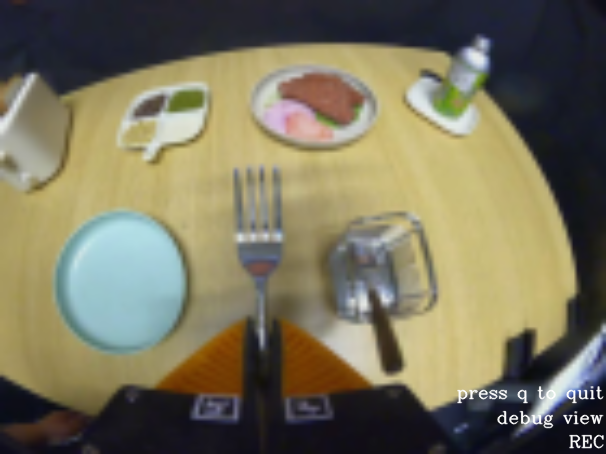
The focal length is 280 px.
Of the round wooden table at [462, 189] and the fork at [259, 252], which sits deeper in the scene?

The round wooden table

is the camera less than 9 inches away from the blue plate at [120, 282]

No

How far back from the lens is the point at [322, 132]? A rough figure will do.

16 inches

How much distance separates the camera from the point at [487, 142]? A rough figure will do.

17 inches

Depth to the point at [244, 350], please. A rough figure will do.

4 inches

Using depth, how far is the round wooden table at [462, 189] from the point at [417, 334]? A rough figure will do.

10 inches

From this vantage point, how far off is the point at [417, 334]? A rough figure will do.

12 inches

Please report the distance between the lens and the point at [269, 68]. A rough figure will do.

20 inches

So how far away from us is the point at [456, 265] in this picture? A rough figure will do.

13 inches

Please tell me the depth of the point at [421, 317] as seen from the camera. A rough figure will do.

12 inches

